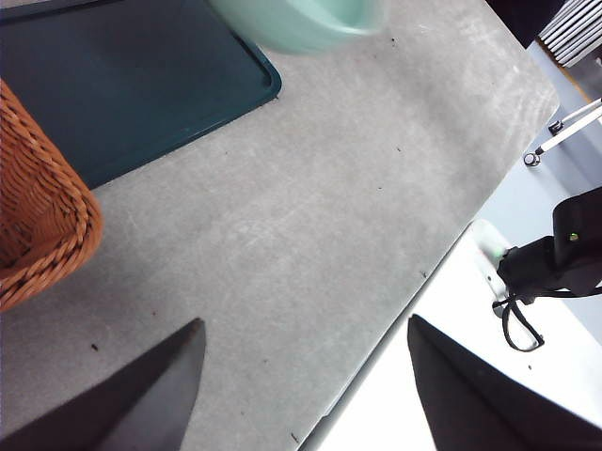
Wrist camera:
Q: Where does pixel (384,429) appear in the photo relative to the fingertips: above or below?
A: below
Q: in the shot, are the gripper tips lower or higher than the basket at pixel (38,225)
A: lower
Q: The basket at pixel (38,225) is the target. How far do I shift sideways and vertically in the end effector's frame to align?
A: left: 17.2cm; down: 2.4cm
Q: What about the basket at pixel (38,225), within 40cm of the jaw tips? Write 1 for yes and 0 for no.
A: 1
